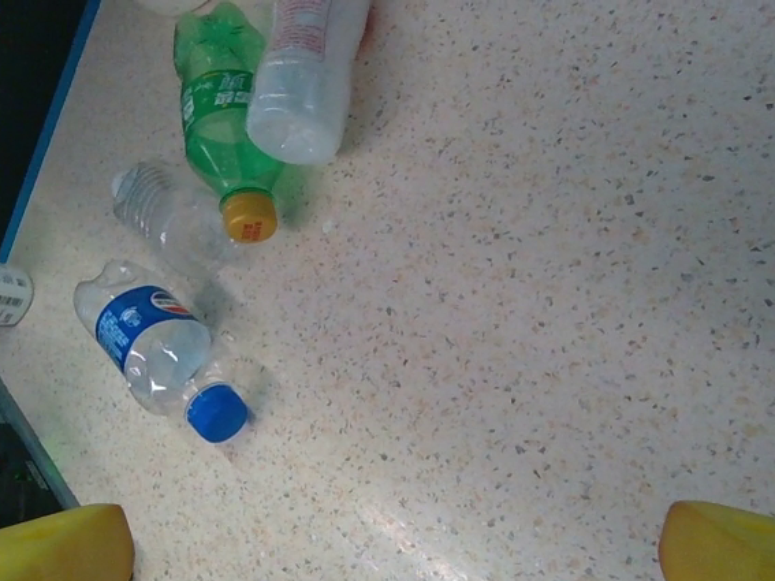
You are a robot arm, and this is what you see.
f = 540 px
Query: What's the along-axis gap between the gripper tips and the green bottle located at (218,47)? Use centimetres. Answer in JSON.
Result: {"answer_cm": 30.1}
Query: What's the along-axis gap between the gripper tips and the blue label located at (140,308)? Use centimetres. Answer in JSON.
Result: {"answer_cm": 23.3}
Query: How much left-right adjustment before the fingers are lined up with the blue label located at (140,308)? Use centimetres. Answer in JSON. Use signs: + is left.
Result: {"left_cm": 15.4}
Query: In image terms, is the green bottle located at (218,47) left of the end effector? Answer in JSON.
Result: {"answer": true}
